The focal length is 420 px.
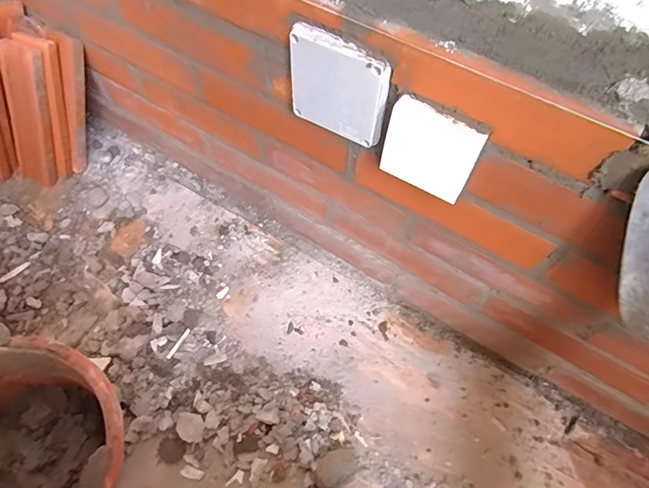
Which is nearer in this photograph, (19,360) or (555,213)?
(555,213)

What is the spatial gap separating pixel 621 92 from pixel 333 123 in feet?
0.828

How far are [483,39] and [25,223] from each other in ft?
2.413

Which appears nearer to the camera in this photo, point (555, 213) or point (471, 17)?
point (471, 17)

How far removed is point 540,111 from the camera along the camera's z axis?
32.6cm

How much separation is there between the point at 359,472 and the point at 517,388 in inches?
10.05

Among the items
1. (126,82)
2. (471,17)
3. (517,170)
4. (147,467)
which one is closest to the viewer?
(471,17)

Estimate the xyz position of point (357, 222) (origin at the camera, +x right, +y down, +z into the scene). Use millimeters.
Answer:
(46, -31, 593)

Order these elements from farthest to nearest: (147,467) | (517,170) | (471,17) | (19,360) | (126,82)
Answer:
1. (126,82)
2. (147,467)
3. (19,360)
4. (517,170)
5. (471,17)

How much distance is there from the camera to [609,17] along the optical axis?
0.296 metres

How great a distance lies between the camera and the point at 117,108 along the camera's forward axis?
0.770m

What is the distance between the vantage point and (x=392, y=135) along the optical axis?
1.332ft

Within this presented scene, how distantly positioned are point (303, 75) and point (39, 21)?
21.19 inches

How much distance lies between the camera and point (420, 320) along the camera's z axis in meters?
0.655

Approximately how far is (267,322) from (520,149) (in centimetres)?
43.0

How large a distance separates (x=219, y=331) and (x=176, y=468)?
0.597ft

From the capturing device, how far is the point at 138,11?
526 mm

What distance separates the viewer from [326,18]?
37.8cm

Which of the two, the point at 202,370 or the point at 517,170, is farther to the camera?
the point at 202,370

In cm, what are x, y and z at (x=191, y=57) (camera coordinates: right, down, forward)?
(-16.8, -23.6, 53.4)

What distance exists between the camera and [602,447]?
569 millimetres

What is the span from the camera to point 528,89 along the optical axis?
0.323m

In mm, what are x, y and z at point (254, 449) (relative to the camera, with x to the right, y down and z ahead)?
(-91, 266, 548)
